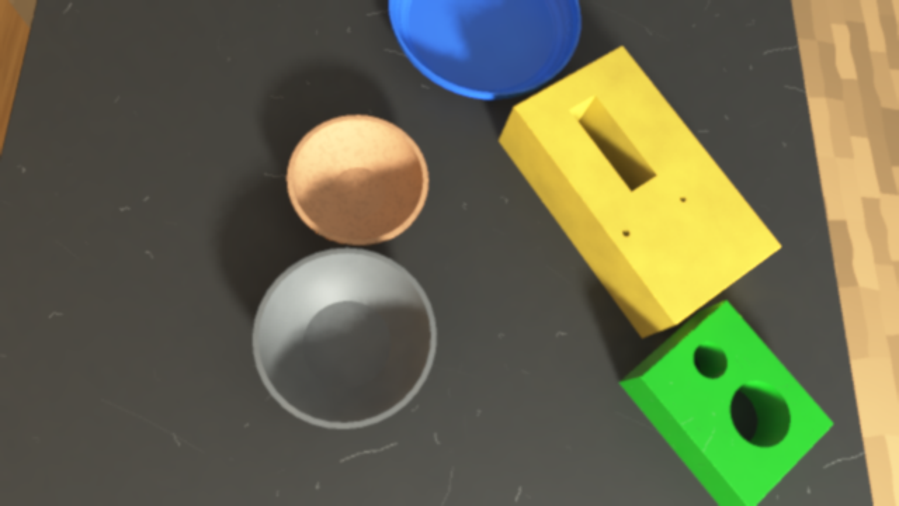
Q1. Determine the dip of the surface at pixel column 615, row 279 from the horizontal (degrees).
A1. 90

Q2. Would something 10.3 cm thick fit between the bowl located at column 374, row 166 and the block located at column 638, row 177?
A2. no

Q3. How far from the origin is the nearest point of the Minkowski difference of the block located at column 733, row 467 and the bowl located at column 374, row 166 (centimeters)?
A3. 16.0

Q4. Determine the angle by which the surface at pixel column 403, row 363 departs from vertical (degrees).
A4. 42

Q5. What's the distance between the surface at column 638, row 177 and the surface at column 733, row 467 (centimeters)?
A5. 18.0

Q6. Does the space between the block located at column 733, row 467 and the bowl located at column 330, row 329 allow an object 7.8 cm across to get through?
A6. yes

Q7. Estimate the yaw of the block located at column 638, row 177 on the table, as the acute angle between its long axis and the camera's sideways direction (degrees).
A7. 56

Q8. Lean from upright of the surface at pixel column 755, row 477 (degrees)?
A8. 90

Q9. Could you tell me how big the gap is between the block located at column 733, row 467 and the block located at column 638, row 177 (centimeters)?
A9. 0.8

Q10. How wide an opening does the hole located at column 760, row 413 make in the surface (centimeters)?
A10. 3.7

